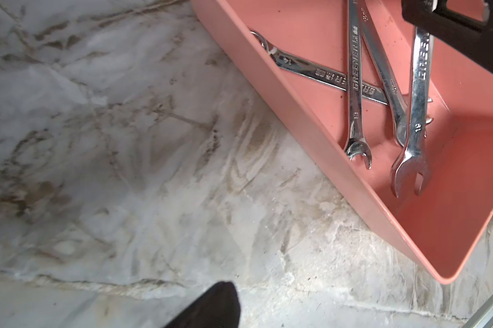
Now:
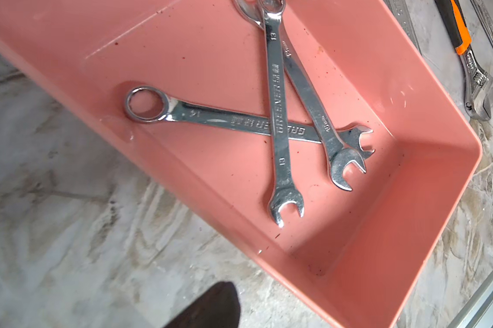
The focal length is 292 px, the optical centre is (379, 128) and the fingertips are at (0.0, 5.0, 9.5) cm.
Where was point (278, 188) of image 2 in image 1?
[352, 139]
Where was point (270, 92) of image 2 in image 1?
[349, 51]
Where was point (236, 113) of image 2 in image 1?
[319, 67]
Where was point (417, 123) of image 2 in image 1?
[475, 97]
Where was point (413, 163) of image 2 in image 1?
[467, 136]
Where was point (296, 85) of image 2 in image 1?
[370, 49]
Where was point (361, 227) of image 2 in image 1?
[417, 189]
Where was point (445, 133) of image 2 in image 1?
out of view
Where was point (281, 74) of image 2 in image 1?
[358, 37]
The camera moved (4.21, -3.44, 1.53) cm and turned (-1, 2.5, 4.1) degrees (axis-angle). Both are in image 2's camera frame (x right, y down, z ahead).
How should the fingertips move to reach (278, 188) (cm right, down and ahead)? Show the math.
Match in image 1: (352, 139)
Lens distortion: small
With the camera's turn undone = (352, 139) rotated by (1, -2.5, -4.1) degrees = (340, 136)
Shift in x = 340 − 278 = 62 px
Pixels from centre = 340 − 379 = -39 px
Depth = (focal length × move right − pixels from centre × move ahead) ÷ shift = (292 × 4.21 − (-39) × 1.53) ÷ 62 = (1229.32 − (-59.67)) ÷ 62 = 1288.99 ÷ 62 = 20.8 cm
Right of the camera ≈ -7.1 cm
Down from the camera ≈ 4.0 cm
Offset = (right, down, depth) − fingertips = (-7.1, 4.0, 20.8) − (0.0, 5.0, 9.5) = (-7.1, -1.0, 11.3) cm
Between the fingers? no
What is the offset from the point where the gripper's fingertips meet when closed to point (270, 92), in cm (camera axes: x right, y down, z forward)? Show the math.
Match in image 1: (349, 51)
Lens distortion: small
With the camera's turn undone = (349, 51) rotated by (1, -2.5, -4.1) degrees = (330, 48)
Shift in x = 330 − 270 = 60 px
Pixels from centre = 330 − 379 = -49 px
Depth = (focal length × move right − pixels from centre × move ahead) ÷ shift = (292 × 4.21 − (-49) × 1.53) ÷ 60 = (1229.32 − (-74.97)) ÷ 60 = 1304.29 ÷ 60 = 21.7 cm
Right of the camera = (x − centre x) × depth ÷ focal length = (270 − 379) × 21.7 ÷ 292 = -8.1 cm
Down from the camera = (y − centre y) × depth ÷ focal length = (92 − 128) × 21.7 ÷ 292 = -2.7 cm
Offset = (right, down, depth) − fingertips = (-8.1, -2.7, 21.7) − (0.0, 5.0, 9.5) = (-8.1, -7.7, 12.2) cm
Between the fingers? no
